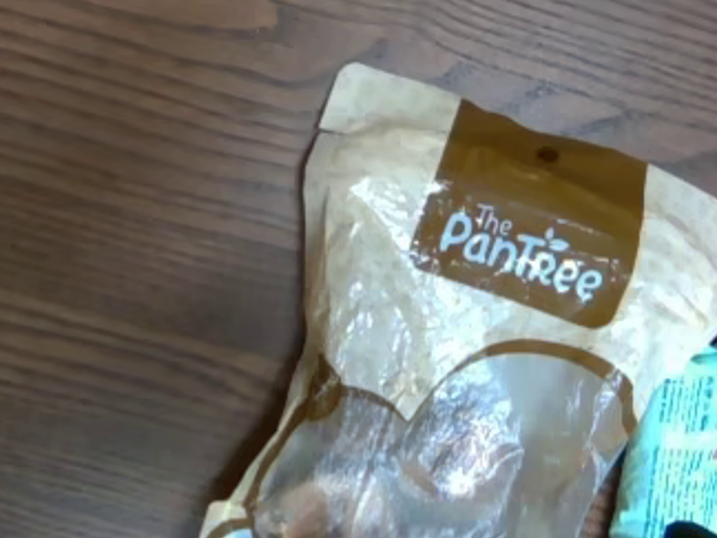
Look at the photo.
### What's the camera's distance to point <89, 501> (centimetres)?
about 26.2cm

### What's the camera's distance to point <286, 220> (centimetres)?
about 26.0cm

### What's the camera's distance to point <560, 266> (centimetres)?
about 23.8cm

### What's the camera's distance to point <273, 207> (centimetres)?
about 25.9cm

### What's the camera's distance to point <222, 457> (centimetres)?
about 26.7cm

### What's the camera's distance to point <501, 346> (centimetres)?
about 24.1cm

